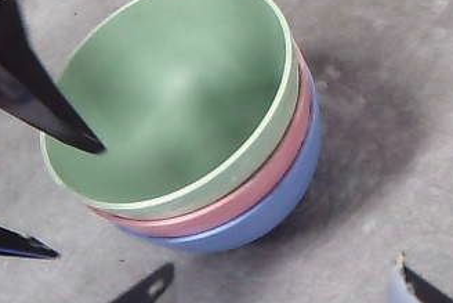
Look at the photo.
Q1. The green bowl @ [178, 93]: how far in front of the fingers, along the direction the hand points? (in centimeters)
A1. 28.2 cm

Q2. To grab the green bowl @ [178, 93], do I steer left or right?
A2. Left

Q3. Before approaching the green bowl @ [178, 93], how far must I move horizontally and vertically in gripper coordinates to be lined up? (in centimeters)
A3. 6.9 cm left, 3.6 cm down

